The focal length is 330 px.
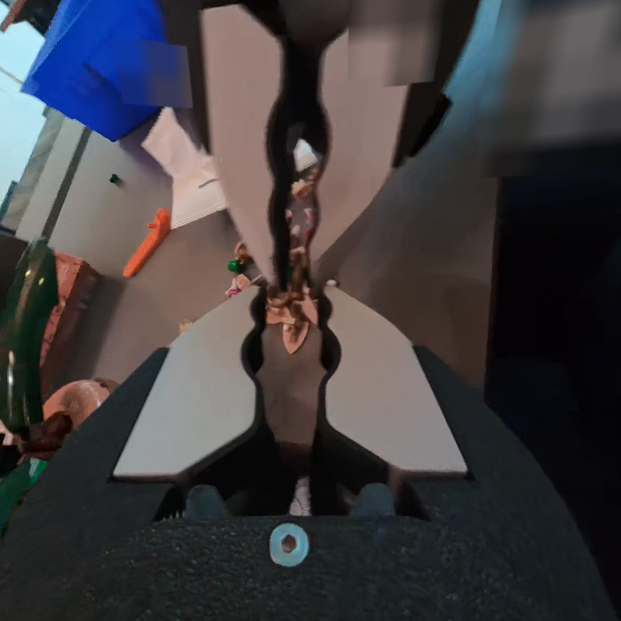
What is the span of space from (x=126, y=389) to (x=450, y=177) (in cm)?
16.8

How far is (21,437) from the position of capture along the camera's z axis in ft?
0.438

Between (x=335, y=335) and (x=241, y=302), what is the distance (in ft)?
0.118

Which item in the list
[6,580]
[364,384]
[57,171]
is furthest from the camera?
[57,171]

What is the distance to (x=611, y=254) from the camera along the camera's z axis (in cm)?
22.4

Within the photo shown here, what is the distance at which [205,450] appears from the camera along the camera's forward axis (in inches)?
2.59

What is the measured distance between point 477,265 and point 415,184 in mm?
57

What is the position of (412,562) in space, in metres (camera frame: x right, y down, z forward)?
(0.014, 0.036, 0.048)

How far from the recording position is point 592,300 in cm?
22.5

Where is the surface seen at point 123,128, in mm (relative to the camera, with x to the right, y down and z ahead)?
(-239, -231, 410)

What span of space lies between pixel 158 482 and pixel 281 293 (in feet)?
0.319

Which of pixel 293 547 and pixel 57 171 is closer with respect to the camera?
pixel 293 547

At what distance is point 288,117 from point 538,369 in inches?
8.50

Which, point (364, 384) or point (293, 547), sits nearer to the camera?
point (293, 547)

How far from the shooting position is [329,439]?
70 mm

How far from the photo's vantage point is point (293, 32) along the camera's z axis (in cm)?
11.2

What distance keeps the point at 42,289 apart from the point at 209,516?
12.9 centimetres

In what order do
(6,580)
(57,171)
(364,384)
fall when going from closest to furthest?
(6,580)
(364,384)
(57,171)

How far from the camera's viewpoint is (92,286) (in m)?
0.324

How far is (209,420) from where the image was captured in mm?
72

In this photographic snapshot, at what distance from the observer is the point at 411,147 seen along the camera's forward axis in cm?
10.4

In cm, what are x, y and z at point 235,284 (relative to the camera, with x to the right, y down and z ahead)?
(-5.1, -1.7, 21.7)
